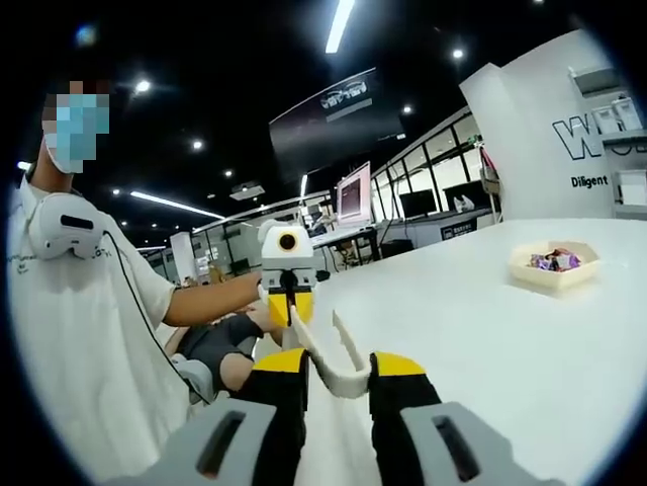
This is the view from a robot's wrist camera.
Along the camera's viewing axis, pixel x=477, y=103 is 1718 millimetres out.
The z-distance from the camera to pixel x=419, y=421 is 47 millimetres.
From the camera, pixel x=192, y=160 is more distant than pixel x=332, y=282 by 2287 millimetres.
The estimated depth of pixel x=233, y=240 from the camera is 5148 millimetres.
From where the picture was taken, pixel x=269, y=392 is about 65 millimetres away.
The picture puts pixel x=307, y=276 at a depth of 305 millimetres.
